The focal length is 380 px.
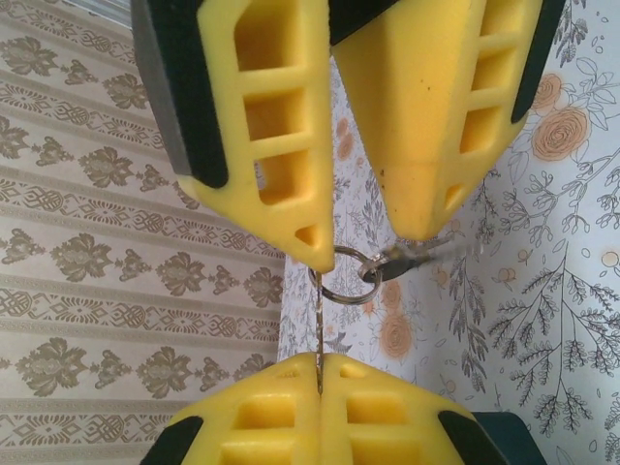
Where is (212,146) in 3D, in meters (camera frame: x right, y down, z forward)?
(-0.015, -0.013, 0.057)

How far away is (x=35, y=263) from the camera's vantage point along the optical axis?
0.486m

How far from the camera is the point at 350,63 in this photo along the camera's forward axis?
10.6 centimetres

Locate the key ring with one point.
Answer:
[341,277]

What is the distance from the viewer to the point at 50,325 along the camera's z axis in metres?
0.476

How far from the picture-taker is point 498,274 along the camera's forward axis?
28.6cm

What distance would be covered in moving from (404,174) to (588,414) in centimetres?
21.8

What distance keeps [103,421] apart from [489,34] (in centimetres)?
57.4

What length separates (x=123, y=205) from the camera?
1.836 ft

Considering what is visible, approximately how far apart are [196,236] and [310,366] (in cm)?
55.1

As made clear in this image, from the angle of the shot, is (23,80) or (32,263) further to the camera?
(23,80)

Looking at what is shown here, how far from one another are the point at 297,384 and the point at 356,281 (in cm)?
37.6

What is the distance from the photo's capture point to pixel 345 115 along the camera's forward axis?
0.563 m

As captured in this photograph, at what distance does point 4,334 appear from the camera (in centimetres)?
45.1

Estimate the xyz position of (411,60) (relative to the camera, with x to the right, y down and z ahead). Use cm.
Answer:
(2.2, -3.8, 8.3)

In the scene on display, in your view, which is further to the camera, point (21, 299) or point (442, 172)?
point (21, 299)

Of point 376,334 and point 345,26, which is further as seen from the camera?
point 376,334

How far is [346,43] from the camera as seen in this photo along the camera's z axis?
0.105 meters
